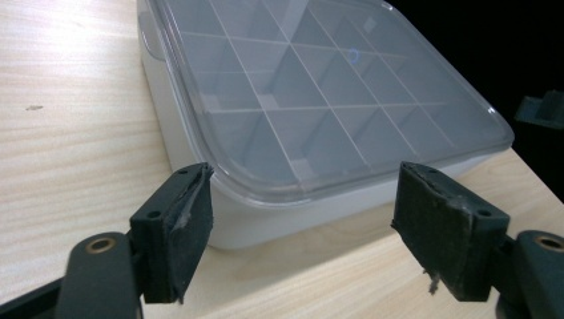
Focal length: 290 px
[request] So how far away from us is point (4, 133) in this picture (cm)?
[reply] 17.8 cm.
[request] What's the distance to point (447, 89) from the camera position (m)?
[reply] 0.309 m.
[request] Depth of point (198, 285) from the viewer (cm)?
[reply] 17.4 cm.
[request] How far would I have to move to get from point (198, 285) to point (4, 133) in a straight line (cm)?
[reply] 15.3 cm.
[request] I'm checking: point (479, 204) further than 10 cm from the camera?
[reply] No.
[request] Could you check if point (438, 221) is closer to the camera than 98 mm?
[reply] Yes.
